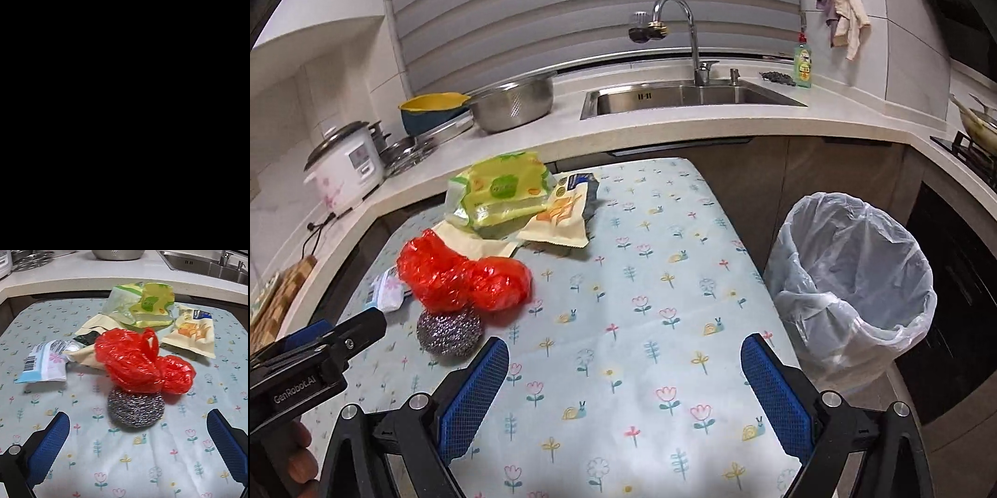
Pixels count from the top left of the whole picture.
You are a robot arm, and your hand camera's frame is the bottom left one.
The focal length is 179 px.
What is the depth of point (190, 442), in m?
0.220
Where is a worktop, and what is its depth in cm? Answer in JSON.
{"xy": [78, 271], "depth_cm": 50.6}
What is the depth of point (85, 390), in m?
0.275
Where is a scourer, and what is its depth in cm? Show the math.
Position in the image: (136, 409)
Endpoints: (107, 406), (163, 414)
Apparent size = √((163 − 107)² + (414 − 406)²) = 57 px
Real size ≈ 7.2 cm
Depth = focal length × real size ÷ apparent size = 179 × 7.2 ÷ 57 = 22.6 cm
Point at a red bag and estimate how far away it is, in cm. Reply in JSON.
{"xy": [138, 363], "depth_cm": 20.4}
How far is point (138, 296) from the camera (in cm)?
29.1
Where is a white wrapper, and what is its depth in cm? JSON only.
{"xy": [46, 363], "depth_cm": 25.2}
